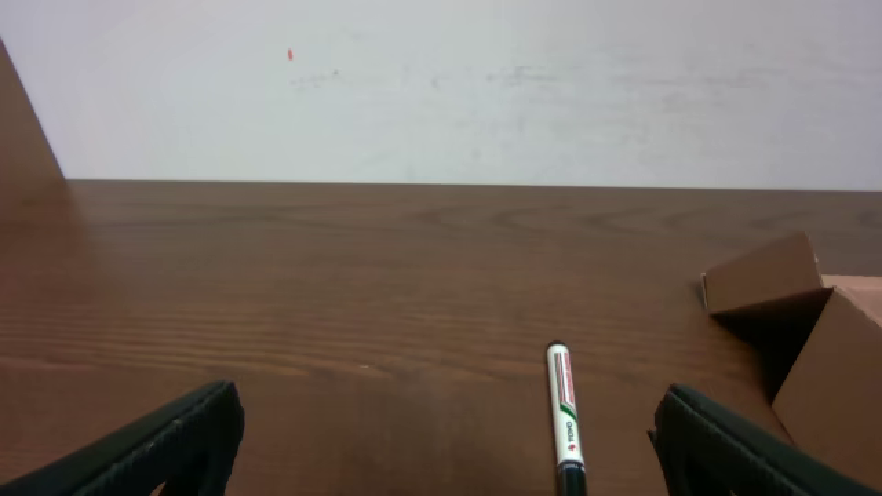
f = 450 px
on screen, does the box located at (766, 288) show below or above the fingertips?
The box located at (766, 288) appears above the fingertips in the picture.

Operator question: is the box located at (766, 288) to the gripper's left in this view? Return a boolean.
false

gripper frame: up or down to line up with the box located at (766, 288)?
Move the gripper down.

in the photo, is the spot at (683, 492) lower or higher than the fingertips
In the photo, the spot at (683, 492) appears lower than the fingertips.

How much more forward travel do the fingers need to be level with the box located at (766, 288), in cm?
The box located at (766, 288) is 19.1 cm ahead.

